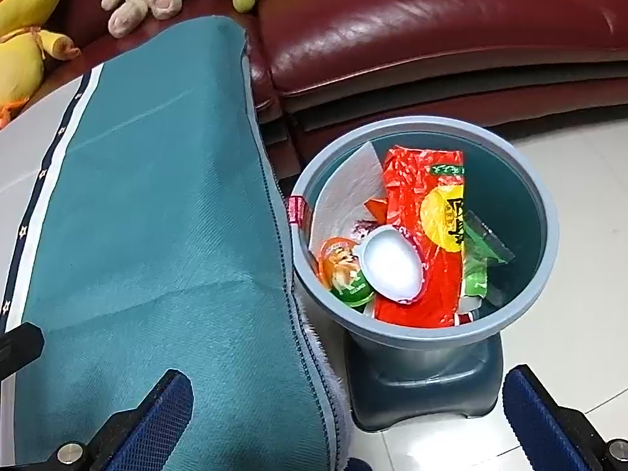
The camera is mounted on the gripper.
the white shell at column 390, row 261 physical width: 7 cm
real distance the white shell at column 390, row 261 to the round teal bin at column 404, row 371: 22 cm
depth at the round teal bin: 49 cm
